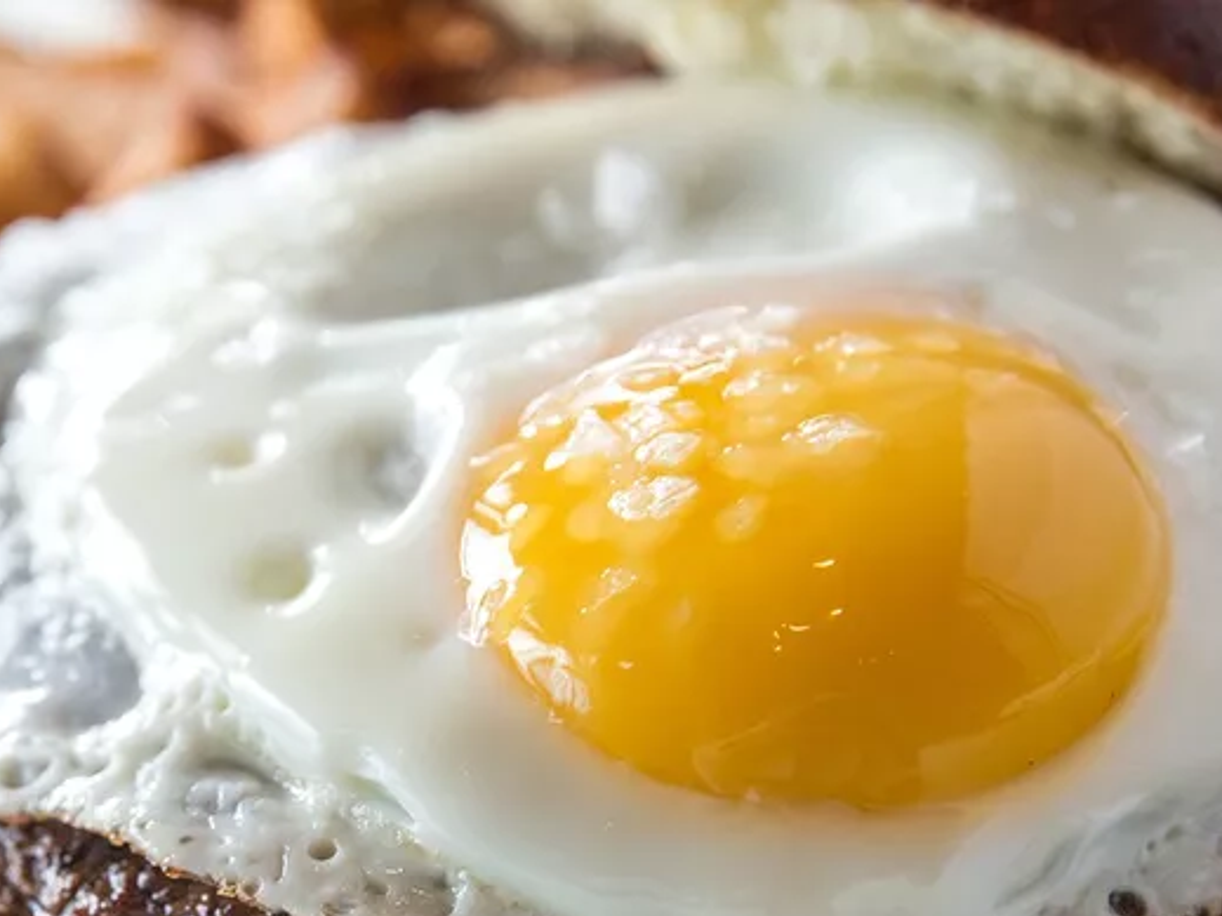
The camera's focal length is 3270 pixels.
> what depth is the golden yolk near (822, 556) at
It's about 0.18m away.
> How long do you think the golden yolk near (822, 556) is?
I'd put the golden yolk near (822, 556) at 0.04m.
